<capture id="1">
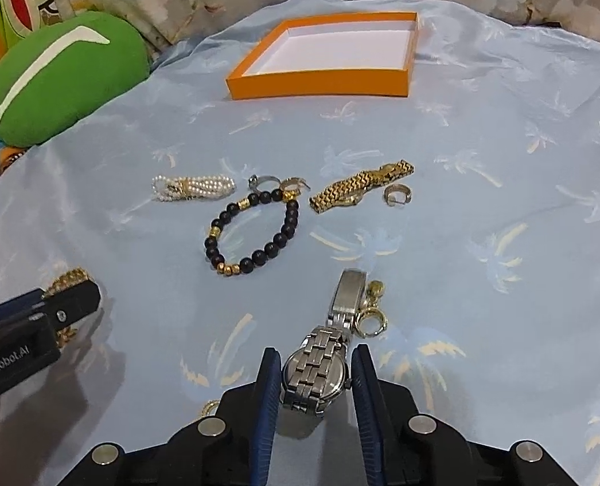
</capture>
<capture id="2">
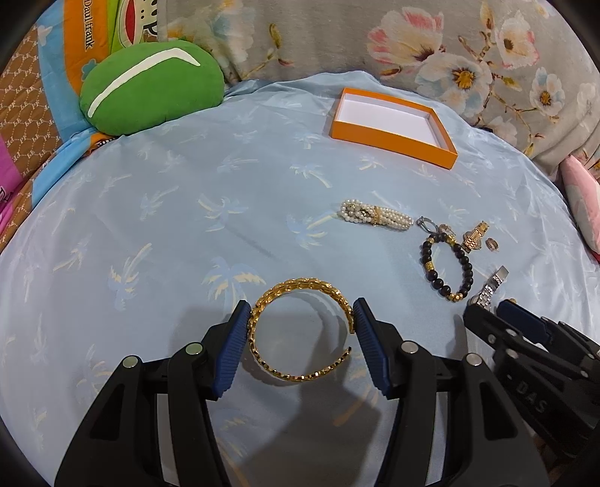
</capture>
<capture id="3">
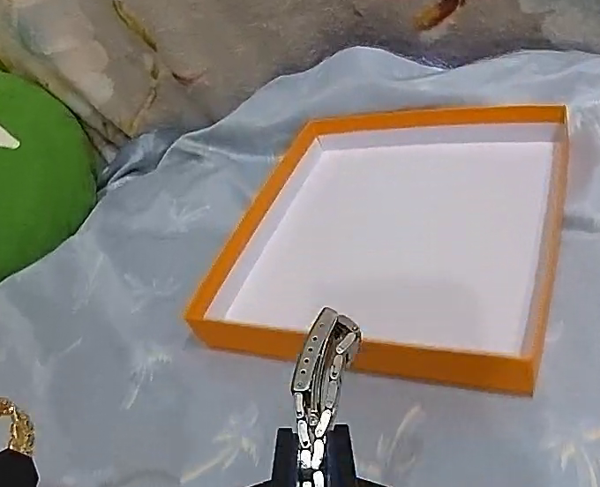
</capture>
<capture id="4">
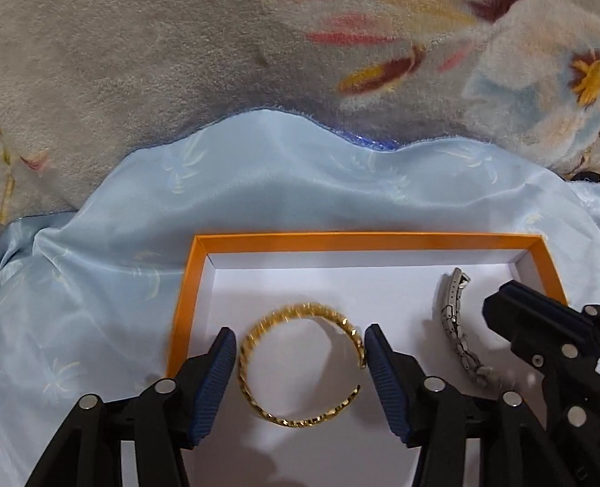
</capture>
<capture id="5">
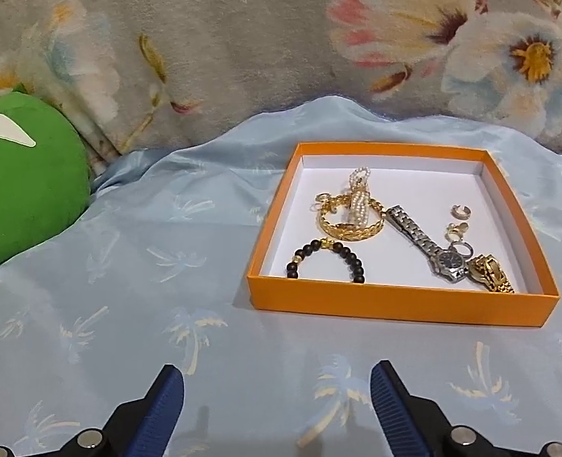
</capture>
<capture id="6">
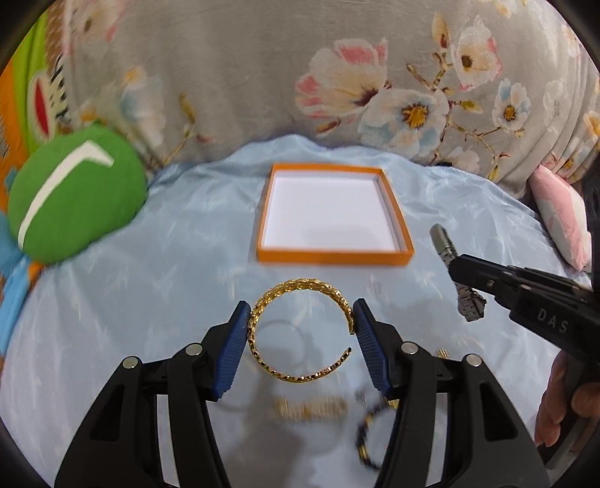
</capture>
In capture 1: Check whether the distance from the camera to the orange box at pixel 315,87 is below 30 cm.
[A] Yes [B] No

B

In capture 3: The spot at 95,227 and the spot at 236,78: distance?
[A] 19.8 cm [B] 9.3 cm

A

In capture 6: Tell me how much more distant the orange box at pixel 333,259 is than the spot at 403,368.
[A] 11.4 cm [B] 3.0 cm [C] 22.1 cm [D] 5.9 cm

C

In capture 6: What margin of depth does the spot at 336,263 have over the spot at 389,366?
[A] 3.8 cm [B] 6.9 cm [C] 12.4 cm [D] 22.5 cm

D

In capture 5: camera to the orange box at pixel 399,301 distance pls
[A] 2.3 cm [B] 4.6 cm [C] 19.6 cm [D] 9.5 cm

C

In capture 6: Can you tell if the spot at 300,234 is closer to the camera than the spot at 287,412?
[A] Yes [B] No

B

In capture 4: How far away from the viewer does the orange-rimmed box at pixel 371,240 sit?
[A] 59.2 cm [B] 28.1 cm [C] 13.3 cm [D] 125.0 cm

C

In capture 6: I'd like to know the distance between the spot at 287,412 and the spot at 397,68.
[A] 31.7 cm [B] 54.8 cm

B

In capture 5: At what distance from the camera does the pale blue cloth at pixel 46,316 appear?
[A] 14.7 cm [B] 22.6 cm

B

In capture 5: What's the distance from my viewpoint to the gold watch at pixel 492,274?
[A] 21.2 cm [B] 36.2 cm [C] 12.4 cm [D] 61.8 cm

A

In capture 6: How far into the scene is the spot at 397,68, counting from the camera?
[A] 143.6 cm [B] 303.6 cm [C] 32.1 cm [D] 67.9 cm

C

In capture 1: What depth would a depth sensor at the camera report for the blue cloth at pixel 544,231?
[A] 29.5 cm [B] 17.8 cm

B

